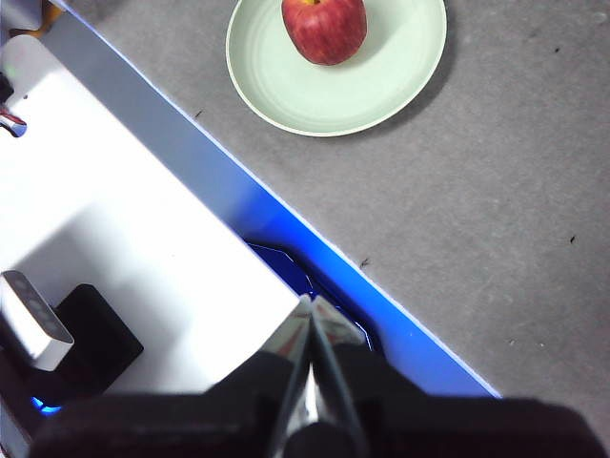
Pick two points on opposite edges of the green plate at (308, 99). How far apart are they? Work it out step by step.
Actual span ≈ 18.9 cm
Edge pixels: (229, 68), (435, 68)
Apparent span = 435 − 229 = 206 px
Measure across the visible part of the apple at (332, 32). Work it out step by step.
Actual span ≈ 6.8 cm
Edge pixels: (288, 32), (366, 32)
Apparent span = 366 − 288 = 78 px
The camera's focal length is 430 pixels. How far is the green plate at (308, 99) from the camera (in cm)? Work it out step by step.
Depth = focal length × actual span ÷ apparent span = 430 × 18.9 ÷ 206 = 39.5 cm
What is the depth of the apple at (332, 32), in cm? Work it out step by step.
Depth = focal length × actual span ÷ apparent span = 430 × 6.8 ÷ 78 = 37.5 cm
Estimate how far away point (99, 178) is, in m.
0.43
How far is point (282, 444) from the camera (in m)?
0.08
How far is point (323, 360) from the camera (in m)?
0.10
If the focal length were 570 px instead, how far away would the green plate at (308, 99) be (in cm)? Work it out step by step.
Depth = focal length × actual span ÷ apparent span = 570 × 18.9 ÷ 206 = 52.3 cm
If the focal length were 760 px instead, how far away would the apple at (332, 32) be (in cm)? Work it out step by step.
Depth = focal length × actual span ÷ apparent span = 760 × 6.8 ÷ 78 = 66.3 cm
